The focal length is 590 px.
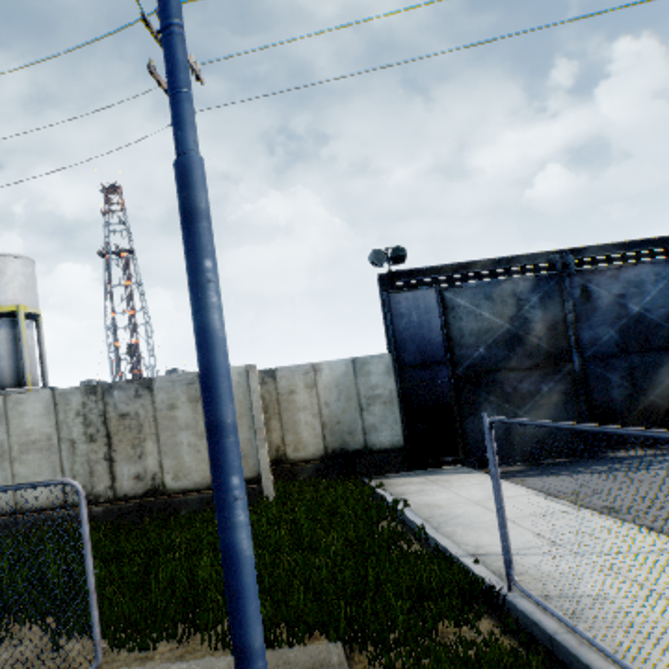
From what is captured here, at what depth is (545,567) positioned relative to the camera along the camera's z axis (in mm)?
8343

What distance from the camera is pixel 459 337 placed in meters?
18.9

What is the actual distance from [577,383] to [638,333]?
2.43 m

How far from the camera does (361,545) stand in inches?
375

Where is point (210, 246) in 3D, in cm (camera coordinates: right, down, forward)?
(-118, -81, 549)

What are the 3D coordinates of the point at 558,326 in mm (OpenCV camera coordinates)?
(6678, -194, 19324)

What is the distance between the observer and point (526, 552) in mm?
9080

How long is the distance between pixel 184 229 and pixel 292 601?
484cm

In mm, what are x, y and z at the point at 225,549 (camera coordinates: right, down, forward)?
(-995, 1936, 5173)

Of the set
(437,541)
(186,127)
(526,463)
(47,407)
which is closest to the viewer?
(186,127)

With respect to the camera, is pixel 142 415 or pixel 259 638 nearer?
pixel 259 638

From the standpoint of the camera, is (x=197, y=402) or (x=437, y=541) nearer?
(x=437, y=541)

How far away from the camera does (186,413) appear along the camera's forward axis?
565 inches

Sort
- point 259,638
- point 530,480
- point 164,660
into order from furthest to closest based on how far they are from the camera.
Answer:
point 530,480
point 164,660
point 259,638

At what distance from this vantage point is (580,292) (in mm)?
19516

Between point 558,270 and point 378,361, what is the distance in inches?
241

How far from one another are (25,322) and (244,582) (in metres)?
31.1

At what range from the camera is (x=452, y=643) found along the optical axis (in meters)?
6.60

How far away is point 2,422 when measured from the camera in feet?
45.1

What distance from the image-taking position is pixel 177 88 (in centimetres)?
558

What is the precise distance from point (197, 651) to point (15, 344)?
29.5m

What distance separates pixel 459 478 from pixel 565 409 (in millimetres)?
4968

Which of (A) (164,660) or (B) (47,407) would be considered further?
(B) (47,407)
